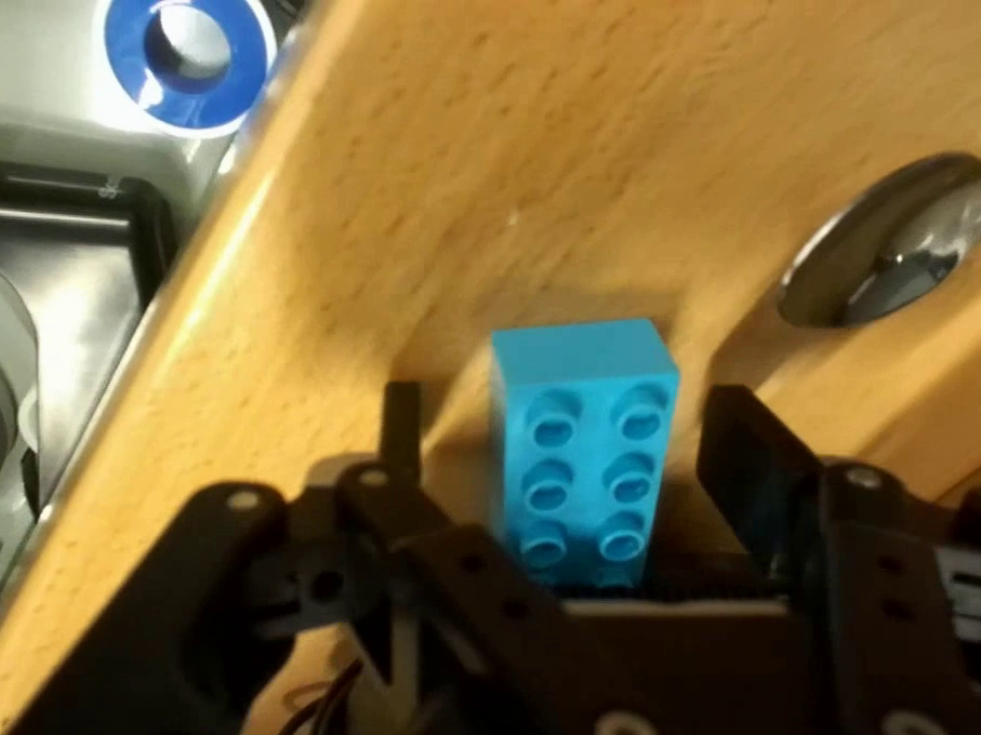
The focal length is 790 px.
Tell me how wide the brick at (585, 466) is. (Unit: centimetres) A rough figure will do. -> 3 cm
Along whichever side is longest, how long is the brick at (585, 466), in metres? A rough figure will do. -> 0.06 m
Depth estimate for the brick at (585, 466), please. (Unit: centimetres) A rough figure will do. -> 15 cm
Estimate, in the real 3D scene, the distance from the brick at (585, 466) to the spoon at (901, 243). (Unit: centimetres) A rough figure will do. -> 7 cm
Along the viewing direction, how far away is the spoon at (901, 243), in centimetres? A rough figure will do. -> 14 cm
